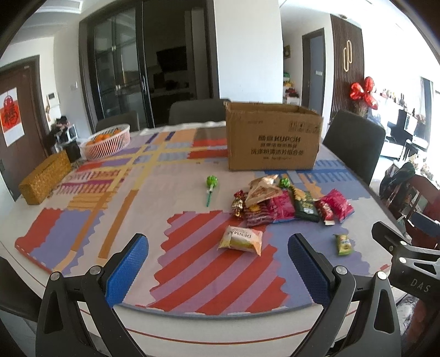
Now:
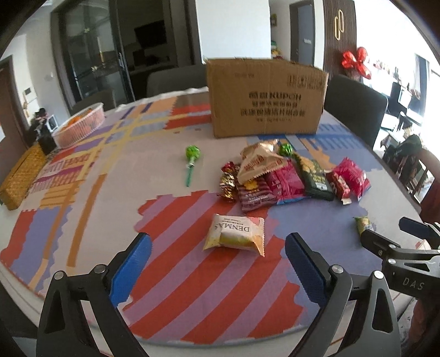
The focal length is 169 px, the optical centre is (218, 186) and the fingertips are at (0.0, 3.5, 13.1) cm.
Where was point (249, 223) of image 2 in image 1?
[251, 233]
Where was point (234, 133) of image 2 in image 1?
[245, 168]
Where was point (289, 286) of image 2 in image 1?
[277, 279]
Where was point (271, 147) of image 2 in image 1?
[271, 181]
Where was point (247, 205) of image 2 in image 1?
[251, 221]
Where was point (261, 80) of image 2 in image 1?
[268, 126]
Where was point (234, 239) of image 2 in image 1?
[240, 242]
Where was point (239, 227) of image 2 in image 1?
[244, 234]
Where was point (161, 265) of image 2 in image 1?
[184, 260]
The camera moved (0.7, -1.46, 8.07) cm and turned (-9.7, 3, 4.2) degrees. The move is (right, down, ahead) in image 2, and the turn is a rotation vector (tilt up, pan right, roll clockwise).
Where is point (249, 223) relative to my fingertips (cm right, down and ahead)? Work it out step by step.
Match in image 1: (251, 233)
Lens distortion: small
Without the rotation = (251, 233) rotated by (9.7, -3, -4.2) degrees = (243, 201)
Parallax in y = 201 − 223 = -22 px
Pixels from centre = 201 − 186 = 15 px
Depth = (focal length × move down − pixels from centre × move ahead) / parallax = (169 × (-1.46) − 15 × 8.07) / (-22) = (-246.74 − 121.05) / (-22) = -367.79 / (-22) = 16.7 cm
Right of the camera ≈ 3.2 cm
Down from the camera ≈ 3.8 cm
Offset = (right, down, depth) − fingertips = (3.2, 3.8, 16.7) − (0.0, 3.5, 13.1) = (3.2, 0.3, 3.6) cm
Between the fingers? no
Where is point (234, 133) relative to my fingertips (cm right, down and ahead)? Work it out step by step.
Match in image 1: (245, 168)
Lens distortion: small
Without the rotation = (245, 168) rotated by (9.7, -3, -4.2) degrees = (234, 137)
Parallax in y = 137 − 133 = 4 px, too small to triangulate
Depth ≈ 32.2 cm
Right of the camera ≈ 3.2 cm
Down from the camera ≈ -10.5 cm
Offset = (right, down, depth) − fingertips = (3.2, -10.5, 32.2) − (0.0, 3.5, 13.1) = (3.2, -14.0, 19.1) cm
Between the fingers? no
